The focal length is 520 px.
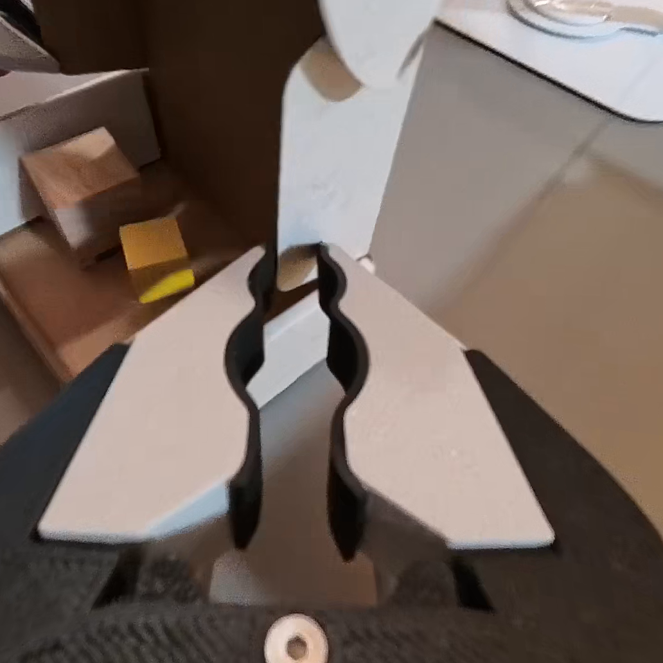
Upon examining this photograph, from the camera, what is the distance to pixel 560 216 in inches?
10.90

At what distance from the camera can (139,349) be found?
3.60 inches

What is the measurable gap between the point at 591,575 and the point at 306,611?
3.4 cm

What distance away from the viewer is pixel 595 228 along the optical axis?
10.82 inches

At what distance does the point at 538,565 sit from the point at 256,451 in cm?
3.9

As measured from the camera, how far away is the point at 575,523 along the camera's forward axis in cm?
7.0

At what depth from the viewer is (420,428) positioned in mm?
81

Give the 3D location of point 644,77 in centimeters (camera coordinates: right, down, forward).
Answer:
(20.6, -17.0, 34.5)

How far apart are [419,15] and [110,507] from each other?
0.342ft

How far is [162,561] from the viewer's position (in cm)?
6.2

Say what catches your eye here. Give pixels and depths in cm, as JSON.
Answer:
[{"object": "larger wooden cube", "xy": [76, 169], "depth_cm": 20.8}]

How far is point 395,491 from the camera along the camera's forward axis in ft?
0.235

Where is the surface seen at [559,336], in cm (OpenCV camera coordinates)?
(10.0, 0.1, 23.9)

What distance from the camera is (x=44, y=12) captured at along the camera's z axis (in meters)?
0.173
